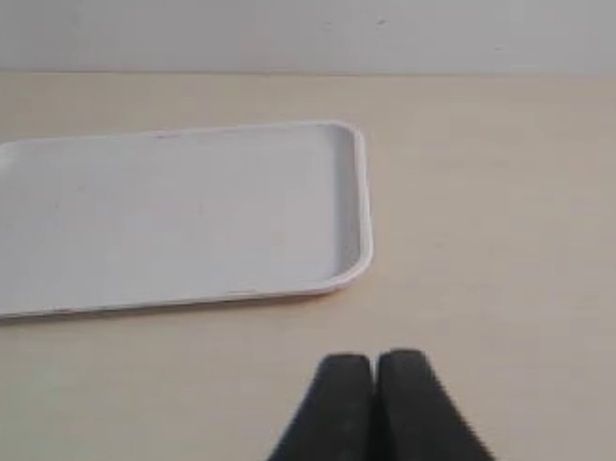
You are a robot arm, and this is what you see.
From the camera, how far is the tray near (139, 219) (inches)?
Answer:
21.9 inches
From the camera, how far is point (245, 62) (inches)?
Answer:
29.1 inches
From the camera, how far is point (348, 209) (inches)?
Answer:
21.4 inches
